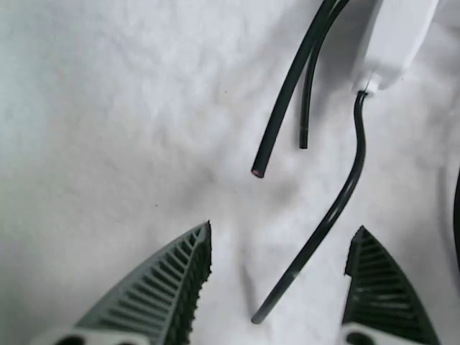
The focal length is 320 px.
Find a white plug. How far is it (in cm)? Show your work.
Location: (398, 25)
Edge pixels: (364, 33), (416, 53)
Apparent size = √((416 - 364)² + (53 - 33)²) = 56 px
Actual size ≈ 2.0 cm
Depth = focal length · actual size / apparent size = 320 · 2.0 / 56 = 11.4 cm
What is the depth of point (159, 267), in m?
0.095
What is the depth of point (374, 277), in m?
0.094
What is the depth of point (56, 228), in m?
0.164
